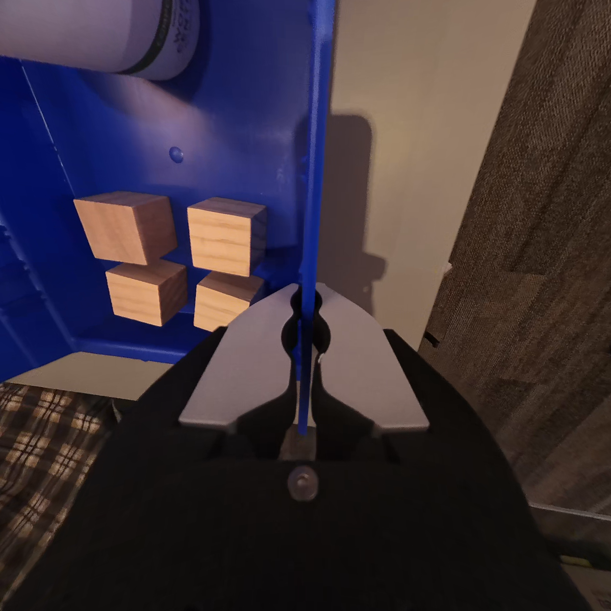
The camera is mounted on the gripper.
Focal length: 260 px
The spot at (293,6) vs the spot at (74,235): is the first one farther from the camera?
Nope.
Is the spot at (138,276) in front of the spot at (515,329), as seen from the camera?
Yep.
How far away does the spot at (159,312) sit from the point where this was shot? Use inches.
7.6 inches.
Need depth of the spot at (178,217) from the camera. Use inches.
7.5 inches.
What distance is the spot at (51,286) from the camera at? Use inches.
7.4 inches.
